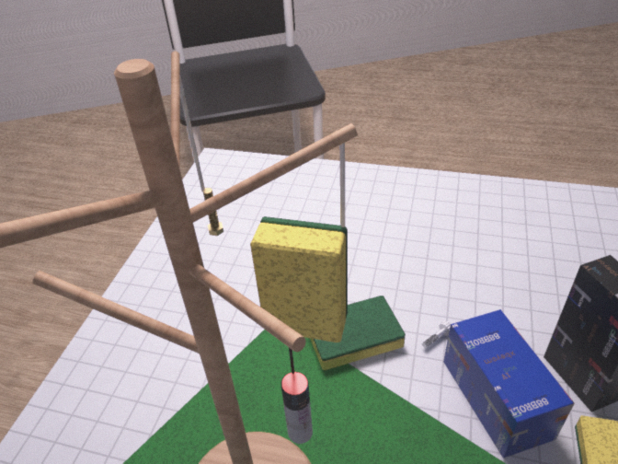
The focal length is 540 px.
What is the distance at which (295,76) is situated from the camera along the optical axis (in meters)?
1.701

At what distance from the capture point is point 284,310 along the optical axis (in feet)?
1.339

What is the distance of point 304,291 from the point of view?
1.273ft

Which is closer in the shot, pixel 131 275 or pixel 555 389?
pixel 555 389

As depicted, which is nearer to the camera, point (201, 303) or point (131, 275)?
point (201, 303)

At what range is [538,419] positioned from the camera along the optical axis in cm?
56.5

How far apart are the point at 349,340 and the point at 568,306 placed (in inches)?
10.10

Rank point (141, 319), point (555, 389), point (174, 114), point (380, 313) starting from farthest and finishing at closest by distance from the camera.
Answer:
1. point (380, 313)
2. point (555, 389)
3. point (141, 319)
4. point (174, 114)

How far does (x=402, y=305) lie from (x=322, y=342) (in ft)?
0.465

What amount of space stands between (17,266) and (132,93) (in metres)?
1.784

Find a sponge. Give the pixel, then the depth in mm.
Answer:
[362, 334], 703 mm

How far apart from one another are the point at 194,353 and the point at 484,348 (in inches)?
14.44

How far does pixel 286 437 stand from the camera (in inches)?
24.84

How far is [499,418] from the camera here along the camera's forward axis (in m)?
0.588

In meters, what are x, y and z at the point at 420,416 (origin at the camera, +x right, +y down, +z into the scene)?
(0.131, 0.216, 0.644)

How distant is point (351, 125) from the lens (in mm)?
327

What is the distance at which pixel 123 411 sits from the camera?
2.180 ft

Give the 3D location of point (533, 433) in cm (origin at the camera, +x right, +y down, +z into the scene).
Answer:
(23.7, 21.2, 58.5)

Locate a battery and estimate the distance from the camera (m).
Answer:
(297, 407), 0.282 m

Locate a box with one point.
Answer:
(506, 383)
